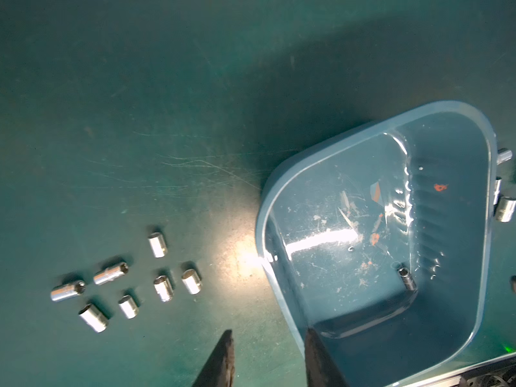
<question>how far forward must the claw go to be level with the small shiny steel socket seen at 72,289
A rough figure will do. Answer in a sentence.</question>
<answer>In the pointing direction, the distance still to close between the jaws and the small shiny steel socket seen at 72,289 is 0.08 m.</answer>
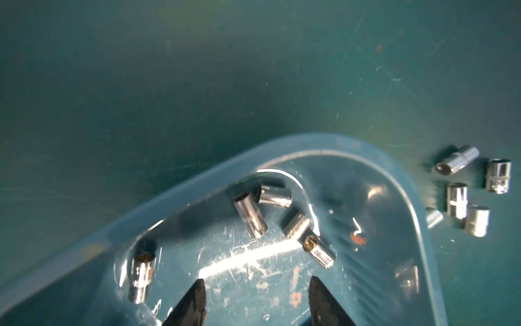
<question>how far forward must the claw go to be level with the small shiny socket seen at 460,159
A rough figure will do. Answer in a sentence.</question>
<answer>In the pointing direction, the distance still to close between the jaws and the small shiny socket seen at 460,159 is 0.07 m.</answer>
